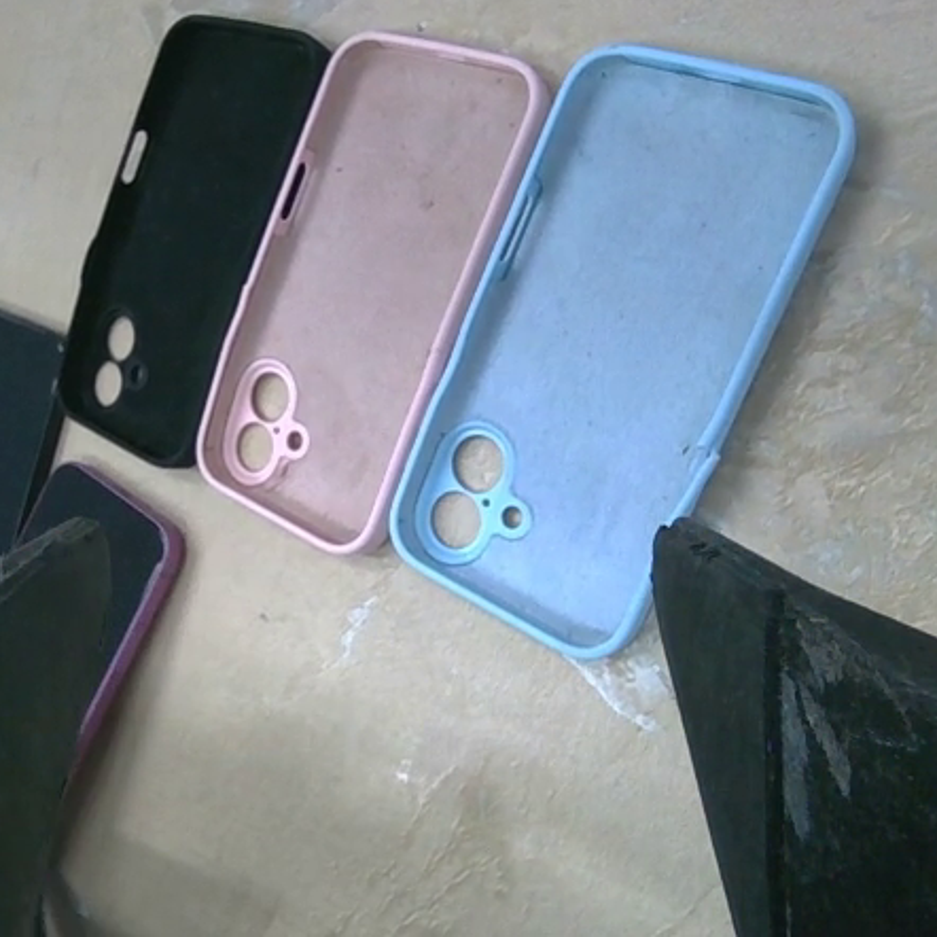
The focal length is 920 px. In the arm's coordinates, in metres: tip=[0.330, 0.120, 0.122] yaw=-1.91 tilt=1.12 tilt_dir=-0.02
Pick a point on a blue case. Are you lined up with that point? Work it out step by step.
Blue case: at (694, 153)
Where the gripper would land if lowered vertically: (606, 546)
Error right in the image ≈ 0.027 m
Error up in the image ≈ 0.100 m
Image right, in the arm's axes = (cos(yaw), sin(yaw)) = (cos(-1.91), sin(-1.91)) = (-0.333, -0.943)
Image up, in the arm's axes = (-sin(yaw), cos(yaw)) = (0.943, -0.333)
Move = error right × image right + error up × image up = 0.027 × (-0.333, -0.943) + 0.100 × (0.943, -0.333) = (0.085, -0.059) m
Target = tip + move = (0.330, 0.120) + (0.085, -0.059) = (0.415, 0.061) m
Distance to move = √(0.085² + (-0.059)²) = 0.103 m
Lined up (within 0.02 m)? 0.103 ≥ 0.02, so no
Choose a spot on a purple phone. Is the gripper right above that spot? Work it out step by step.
Purple phone: at (83, 497)
Where the gripper would land if lowered vertically: (606, 546)
Error right in the image ≈ -0.195 m
Error up in the image ≈ 0.020 m
Image right, in the arm's axes = (cos(yaw), sin(yaw)) = (cos(-1.91), sin(-1.91)) = (-0.333, -0.943)
Image up, in the arm's axes = (-sin(yaw), cos(yaw)) = (0.943, -0.333)
Move = error right × image right + error up × image up = -0.195 × (-0.333, -0.943) + 0.020 × (0.943, -0.333) = (0.084, 0.177) m
Target = tip + move = (0.330, 0.120) + (0.084, 0.177) = (0.414, 0.297) m
Distance to move = √(0.084² + 0.177²) = 0.196 m
Lined up (within 0.02 m)? 0.196 ≥ 0.02, so no
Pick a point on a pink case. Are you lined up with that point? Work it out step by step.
Pink case: at (427, 115)
Where the gripper would land if lowered vertically: (606, 546)
Error right in the image ≈ -0.049 m
Error up in the image ≈ 0.129 m
Image right, in the arm's axes = (cos(yaw), sin(yaw)) = (cos(-1.91), sin(-1.91)) = (-0.333, -0.943)
Image up, in the arm's axes = (-sin(yaw), cos(yaw)) = (0.943, -0.333)
Move = error right × image right + error up × image up = -0.049 × (-0.333, -0.943) + 0.129 × (0.943, -0.333) = (0.138, 0.003) m
Target = tip + move = (0.330, 0.120) + (0.138, 0.003) = (0.468, 0.123) m
Distance to move = √(0.138² + 0.003²) = 0.138 m
Lined up (within 0.02 m)? 0.138 ≥ 0.02, so no
